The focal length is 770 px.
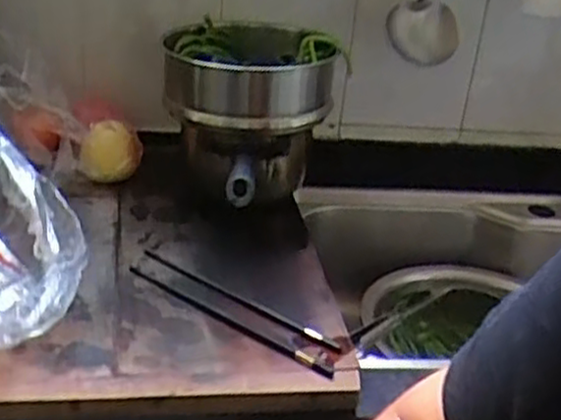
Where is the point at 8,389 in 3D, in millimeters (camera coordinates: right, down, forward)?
(-237, 156, 659)

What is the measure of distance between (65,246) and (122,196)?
234mm

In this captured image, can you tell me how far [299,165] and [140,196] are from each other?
0.21 meters

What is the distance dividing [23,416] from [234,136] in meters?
0.43

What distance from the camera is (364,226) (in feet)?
3.77

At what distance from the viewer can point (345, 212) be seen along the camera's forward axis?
3.763ft

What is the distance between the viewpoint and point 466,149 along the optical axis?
4.053ft

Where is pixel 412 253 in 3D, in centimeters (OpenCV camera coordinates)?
(19.4, 6.5, 114.5)

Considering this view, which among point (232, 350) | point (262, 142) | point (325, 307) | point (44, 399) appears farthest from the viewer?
point (262, 142)

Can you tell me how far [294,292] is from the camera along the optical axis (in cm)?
84.1

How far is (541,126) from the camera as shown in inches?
50.37

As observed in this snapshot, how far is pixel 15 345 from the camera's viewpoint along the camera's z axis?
2.248 feet

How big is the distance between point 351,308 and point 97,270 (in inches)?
16.01

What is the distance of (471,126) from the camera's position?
125.8 centimetres

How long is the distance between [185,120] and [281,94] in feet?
0.42

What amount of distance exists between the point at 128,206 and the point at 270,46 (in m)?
0.30

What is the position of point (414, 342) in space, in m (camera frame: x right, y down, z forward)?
(0.184, 0.183, 1.068)

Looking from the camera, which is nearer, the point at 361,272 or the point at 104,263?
the point at 104,263

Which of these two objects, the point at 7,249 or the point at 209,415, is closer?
the point at 209,415

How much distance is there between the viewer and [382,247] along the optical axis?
1.14 meters

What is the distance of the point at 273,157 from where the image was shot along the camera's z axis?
3.191ft

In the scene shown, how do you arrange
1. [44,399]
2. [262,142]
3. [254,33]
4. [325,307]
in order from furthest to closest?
[254,33]
[262,142]
[325,307]
[44,399]

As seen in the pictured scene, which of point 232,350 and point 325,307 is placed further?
point 325,307
